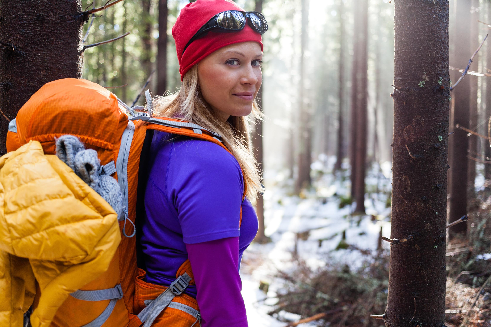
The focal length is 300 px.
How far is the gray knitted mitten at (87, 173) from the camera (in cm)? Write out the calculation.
Opposite edges: (55, 141), (123, 210)
True size: about 37.5 cm
Size in the image = sqrt((123 - 55)^2 + (210 - 141)^2) = 97 px
Depth = focal length * true size / size in the image = 300 * 37.5 / 97 = 116.0 cm
